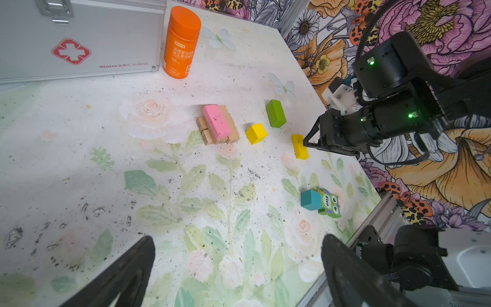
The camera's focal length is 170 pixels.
- Please identify which of the yellow bar and the silver metal case is nearest the camera.
= silver metal case
- Please identify which of the teal cube and the orange bottle is nearest the camera.
= orange bottle
- Not the length, the width: how wide is the teal cube? I need it in centimeters.
= 4.3
- What distance separates the pink plank from the camera? I need it in centimeters.
= 30.5
